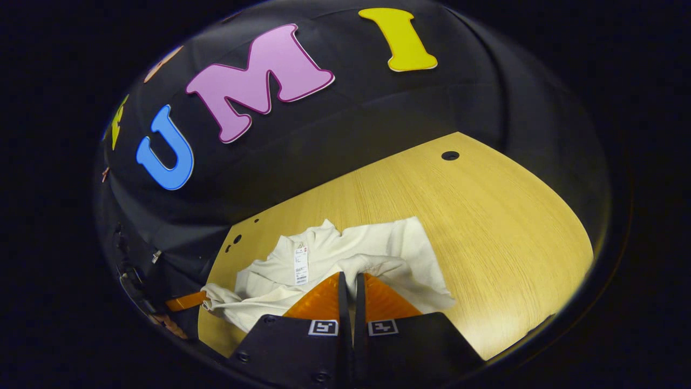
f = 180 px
Between the spot at (238,255) and the spot at (471,183), the lens is nearest to the spot at (471,183).
Given the spot at (446,196) and the spot at (271,194), the farther one from the lens is the spot at (271,194).
The offset in depth of the spot at (326,161) relative to the spot at (212,118) is 22.0 centimetres.
The spot at (248,127) lies at roughly 38.1 centimetres from the camera.
From the spot at (248,127) to the spot at (446,196) it is 53.9 centimetres.
